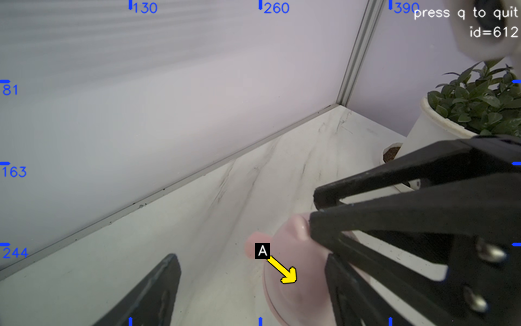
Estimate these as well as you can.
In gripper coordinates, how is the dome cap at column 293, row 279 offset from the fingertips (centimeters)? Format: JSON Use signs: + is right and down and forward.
{"right_cm": 2.2, "down_cm": 1.8, "forward_cm": 0.4}
